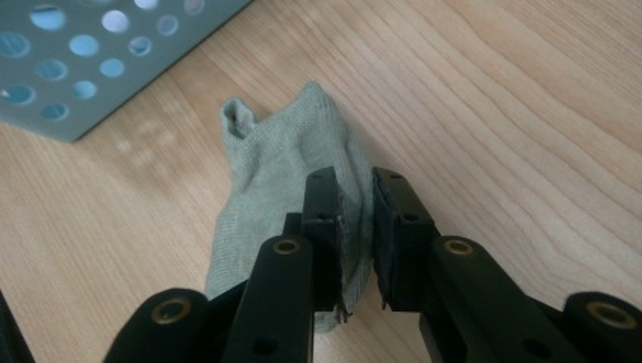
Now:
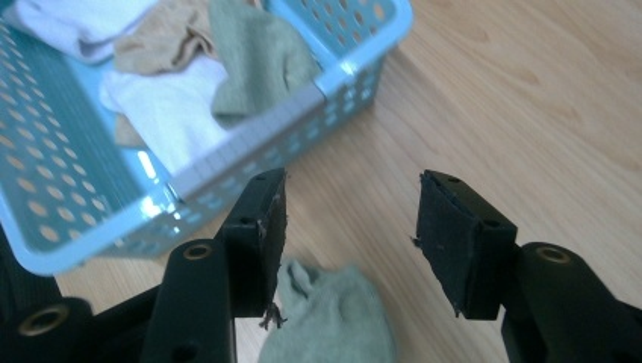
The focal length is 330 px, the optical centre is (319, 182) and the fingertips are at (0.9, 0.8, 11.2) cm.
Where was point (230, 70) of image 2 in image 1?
out of view
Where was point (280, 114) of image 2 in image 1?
out of view
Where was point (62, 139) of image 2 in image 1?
out of view
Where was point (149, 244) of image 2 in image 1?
[52, 103]
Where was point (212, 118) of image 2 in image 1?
out of view
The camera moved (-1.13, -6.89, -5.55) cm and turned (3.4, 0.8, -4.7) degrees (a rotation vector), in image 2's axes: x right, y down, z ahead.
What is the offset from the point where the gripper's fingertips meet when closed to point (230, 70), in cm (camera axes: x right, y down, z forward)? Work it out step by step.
In image 1: out of view, so can't triangulate
Estimated depth ≈ 20.0 cm
Right of the camera = (x - centre x) · depth / focal length = (230 - 319) · 20.0 / 330 = -5.4 cm
Down from the camera = (y - centre y) · depth / focal length = (70 - 182) · 20.0 / 330 = -6.8 cm
Offset = (right, down, depth) - fingertips = (-5.4, -6.8, 20.0) - (0.9, 0.8, 11.2) = (-6.3, -7.6, 8.8) cm
Between the fingers? no
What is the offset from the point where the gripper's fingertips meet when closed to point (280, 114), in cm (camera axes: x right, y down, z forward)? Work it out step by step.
In image 1: out of view, so can't triangulate
Estimated depth ≈ 14.8 cm
Right of the camera = (x - centre x) · depth / focal length = (280 - 319) · 14.8 / 330 = -1.7 cm
Down from the camera = (y - centre y) · depth / focal length = (114 - 182) · 14.8 / 330 = -3.0 cm
Offset = (right, down, depth) - fingertips = (-1.7, -3.0, 14.8) - (0.9, 0.8, 11.2) = (-2.6, -3.8, 3.6) cm
Between the fingers? no
